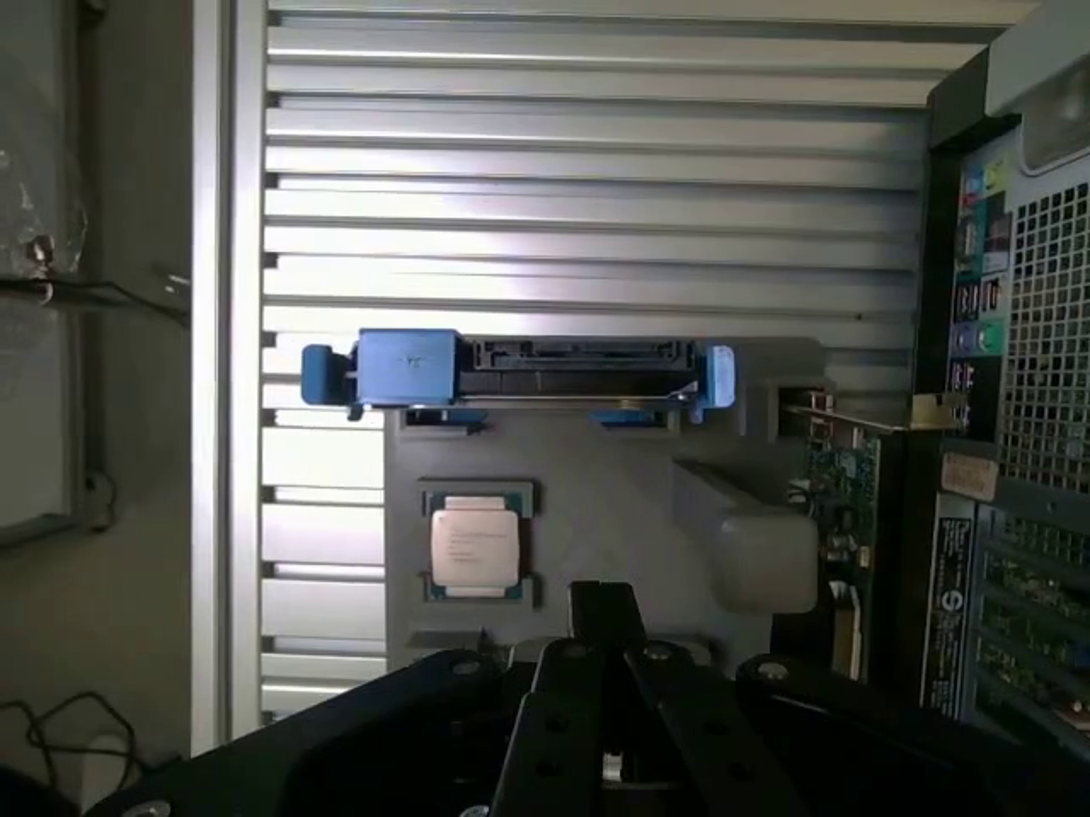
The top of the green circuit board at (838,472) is 9 cm above the table.
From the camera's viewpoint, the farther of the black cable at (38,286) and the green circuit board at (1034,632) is the black cable.
